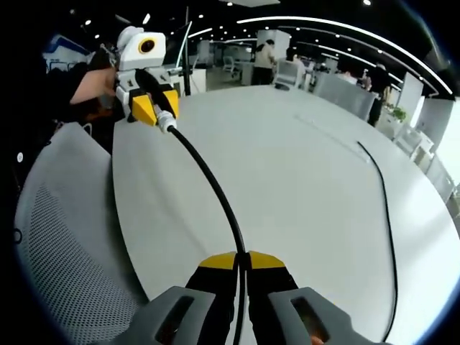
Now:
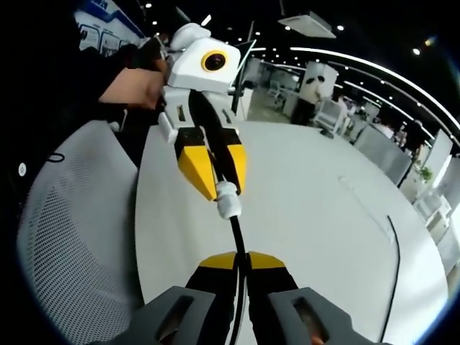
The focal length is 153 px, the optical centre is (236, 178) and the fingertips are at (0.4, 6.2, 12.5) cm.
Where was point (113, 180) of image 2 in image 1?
[90, 164]
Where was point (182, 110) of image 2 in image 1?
[130, 82]
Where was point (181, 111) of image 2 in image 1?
[130, 82]
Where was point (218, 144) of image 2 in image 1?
[158, 94]
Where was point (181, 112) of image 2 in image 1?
[130, 83]
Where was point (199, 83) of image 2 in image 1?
[140, 62]
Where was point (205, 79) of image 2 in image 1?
[143, 59]
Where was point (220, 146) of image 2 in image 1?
[159, 95]
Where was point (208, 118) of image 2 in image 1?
[149, 82]
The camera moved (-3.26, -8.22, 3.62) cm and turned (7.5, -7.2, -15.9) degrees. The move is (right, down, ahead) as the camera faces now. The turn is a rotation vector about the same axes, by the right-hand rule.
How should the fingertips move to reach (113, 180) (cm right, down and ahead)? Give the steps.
Same point in image 1: (90, 164)
Lens distortion: too large to triangulate
Estimated depth: about 22.4 cm
Right of the camera: about -23.8 cm
Down from the camera: about 0.3 cm
From the fingertips = (right, down, depth) - fingertips = (-23.8, 0.3, 22.4) - (0.4, 6.2, 12.5) = (-24.2, -5.9, 9.9) cm
Between the fingers? no
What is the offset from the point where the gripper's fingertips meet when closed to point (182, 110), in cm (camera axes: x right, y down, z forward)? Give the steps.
Same point in image 1: (130, 82)
Lens distortion: too large to triangulate
Estimated depth: about 14.5 cm
Right of the camera: about -5.8 cm
Down from the camera: about -7.4 cm
From the fingertips = (right, down, depth) - fingertips = (-5.8, -7.4, 14.5) - (0.4, 6.2, 12.5) = (-6.2, -13.6, 2.0) cm
Between the fingers? no
